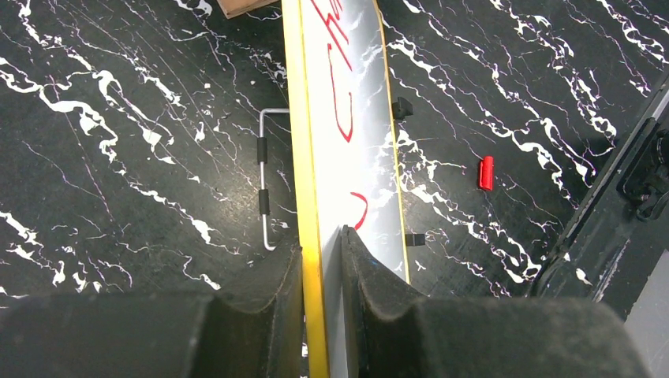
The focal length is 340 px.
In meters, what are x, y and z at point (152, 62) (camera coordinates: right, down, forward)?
(-0.187, -0.138, 0.359)

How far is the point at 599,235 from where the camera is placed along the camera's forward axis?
0.45 metres

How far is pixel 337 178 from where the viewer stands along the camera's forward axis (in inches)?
5.71

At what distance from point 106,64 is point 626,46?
68.6cm

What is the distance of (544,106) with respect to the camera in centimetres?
45.3

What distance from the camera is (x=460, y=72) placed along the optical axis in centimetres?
43.3

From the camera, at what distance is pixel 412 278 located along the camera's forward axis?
1.284 feet

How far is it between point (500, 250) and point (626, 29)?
15.47 inches

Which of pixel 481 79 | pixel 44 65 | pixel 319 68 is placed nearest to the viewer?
pixel 319 68

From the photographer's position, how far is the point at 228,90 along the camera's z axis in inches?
14.65

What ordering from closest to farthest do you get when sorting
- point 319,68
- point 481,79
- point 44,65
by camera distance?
point 319,68 → point 44,65 → point 481,79

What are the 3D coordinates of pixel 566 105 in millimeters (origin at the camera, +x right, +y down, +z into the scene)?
(327, -119, 461)

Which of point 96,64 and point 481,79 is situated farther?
point 481,79

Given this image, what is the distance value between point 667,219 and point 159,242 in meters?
0.66

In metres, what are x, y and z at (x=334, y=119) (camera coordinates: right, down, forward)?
(0.003, -0.033, 0.154)

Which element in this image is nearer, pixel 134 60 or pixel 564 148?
pixel 134 60

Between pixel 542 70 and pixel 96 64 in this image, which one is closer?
pixel 96 64

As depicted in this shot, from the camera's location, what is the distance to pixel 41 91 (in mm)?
335

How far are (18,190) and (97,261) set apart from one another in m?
0.10

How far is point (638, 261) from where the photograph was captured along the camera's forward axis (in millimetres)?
456

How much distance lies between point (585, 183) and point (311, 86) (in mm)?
483

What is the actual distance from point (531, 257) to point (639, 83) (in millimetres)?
319

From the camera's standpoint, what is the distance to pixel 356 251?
0.369 ft
